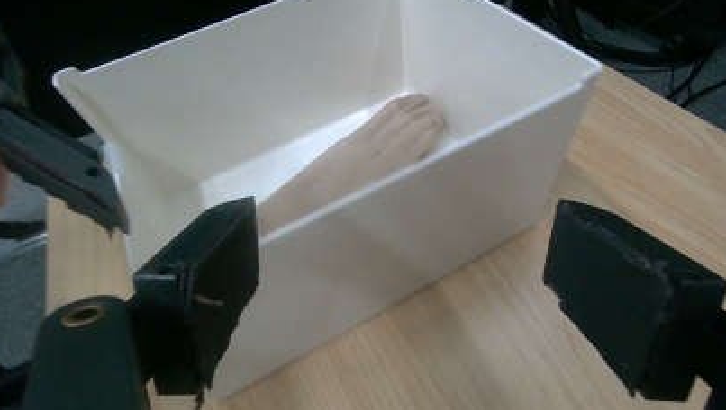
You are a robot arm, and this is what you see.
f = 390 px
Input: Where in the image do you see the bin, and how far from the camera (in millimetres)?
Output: (415,223), 223 mm
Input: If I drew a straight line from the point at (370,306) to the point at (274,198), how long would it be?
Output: 129 mm.
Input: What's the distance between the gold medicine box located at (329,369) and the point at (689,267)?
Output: Can't see any gold medicine box.
